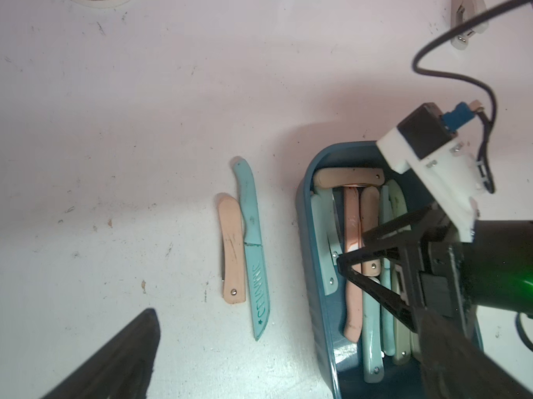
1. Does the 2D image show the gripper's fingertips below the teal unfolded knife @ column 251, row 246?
Yes.
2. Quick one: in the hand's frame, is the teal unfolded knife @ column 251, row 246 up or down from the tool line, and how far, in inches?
It's 3.5 inches down in the gripper's frame.
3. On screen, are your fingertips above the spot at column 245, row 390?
Yes.
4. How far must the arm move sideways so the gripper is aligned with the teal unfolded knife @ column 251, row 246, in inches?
1.3 inches left, roughly.
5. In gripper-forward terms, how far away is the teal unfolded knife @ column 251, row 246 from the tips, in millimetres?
Still 143 millimetres.
